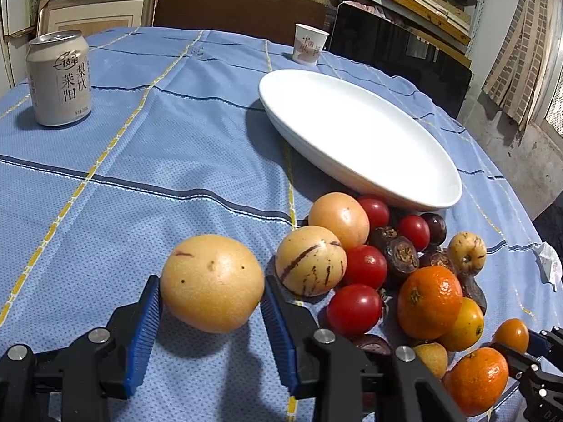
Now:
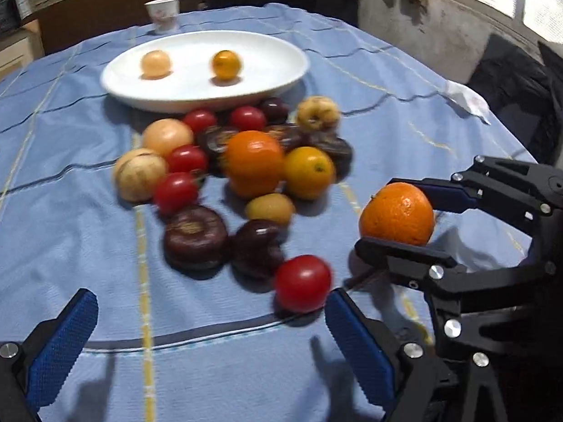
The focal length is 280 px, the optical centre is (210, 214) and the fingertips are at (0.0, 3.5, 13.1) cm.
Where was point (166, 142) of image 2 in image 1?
[346, 229]
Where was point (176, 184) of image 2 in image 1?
[362, 302]
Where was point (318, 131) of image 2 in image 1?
[467, 272]
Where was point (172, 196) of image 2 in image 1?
[357, 316]
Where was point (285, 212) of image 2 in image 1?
[443, 367]
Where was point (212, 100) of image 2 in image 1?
[388, 192]
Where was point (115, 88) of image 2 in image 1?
[285, 116]
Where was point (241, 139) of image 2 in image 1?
[434, 275]
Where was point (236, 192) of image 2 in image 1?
[405, 326]
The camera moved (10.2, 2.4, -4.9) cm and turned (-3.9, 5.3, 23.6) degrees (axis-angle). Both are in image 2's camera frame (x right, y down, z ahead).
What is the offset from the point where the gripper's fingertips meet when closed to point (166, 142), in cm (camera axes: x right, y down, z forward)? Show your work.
Same point in image 1: (346, 229)
Lens distortion: too large to triangulate
Estimated depth ≈ 21.6 cm
Right of the camera ≈ -3.5 cm
Down from the camera ≈ -5.8 cm
Offset = (right, down, depth) - fingertips = (-3.5, -5.8, 21.6) - (0.0, 3.5, 13.1) = (-3.5, -9.3, 8.5) cm
If I closed now, would that point be between the fingertips? no
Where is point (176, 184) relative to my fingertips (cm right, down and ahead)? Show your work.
Same point in image 1: (362, 302)
Lens distortion: too large to triangulate
Estimated depth ≈ 18.1 cm
Right of the camera = (x - centre x) · depth / focal length = (176 - 210) · 18.1 / 280 = -2.2 cm
Down from the camera = (y - centre y) · depth / focal length = (184 - 214) · 18.1 / 280 = -1.9 cm
Offset = (right, down, depth) - fingertips = (-2.2, -1.9, 18.1) - (0.0, 3.5, 13.1) = (-2.2, -5.4, 5.0) cm
If I closed now, would that point be between the fingertips? no
